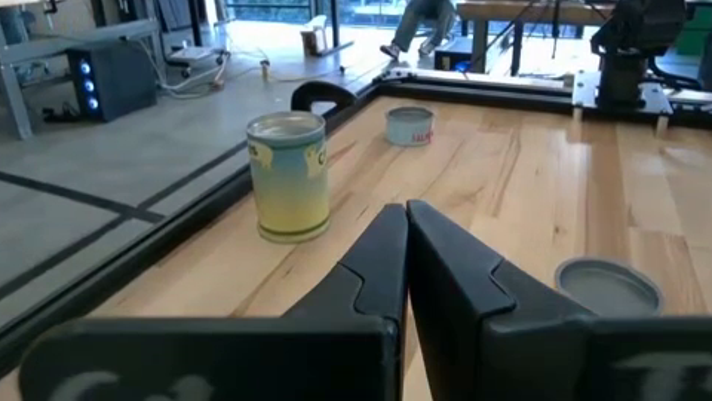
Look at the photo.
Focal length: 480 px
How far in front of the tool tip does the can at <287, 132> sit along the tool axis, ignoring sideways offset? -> 11.1 in
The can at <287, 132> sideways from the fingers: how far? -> 2.8 in to the left
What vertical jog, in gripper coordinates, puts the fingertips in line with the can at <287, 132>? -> 3.0 in down
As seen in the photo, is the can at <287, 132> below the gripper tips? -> no
